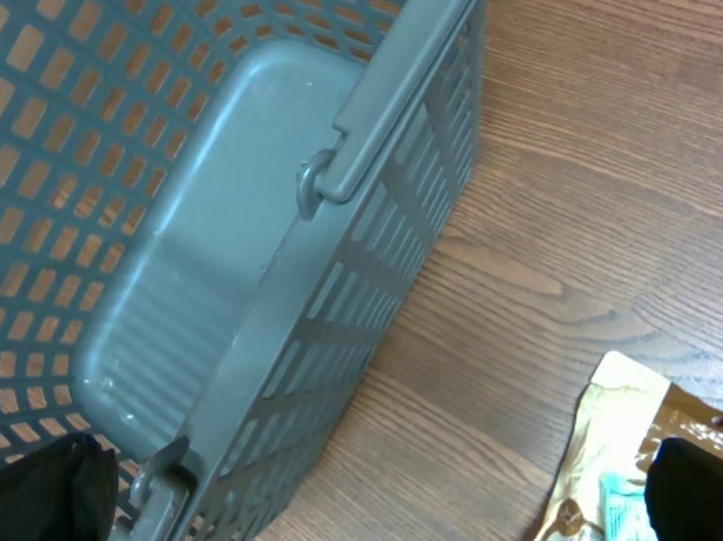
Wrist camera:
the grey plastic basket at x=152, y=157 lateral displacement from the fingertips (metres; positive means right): -0.174
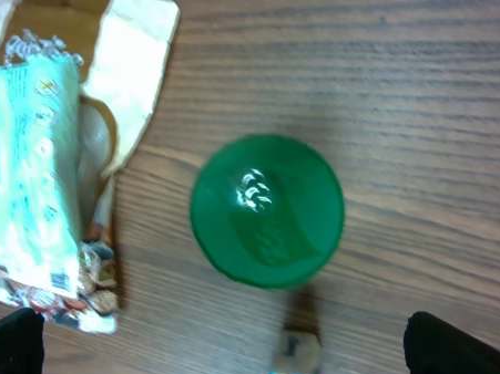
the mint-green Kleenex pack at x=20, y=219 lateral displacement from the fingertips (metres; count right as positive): -0.117
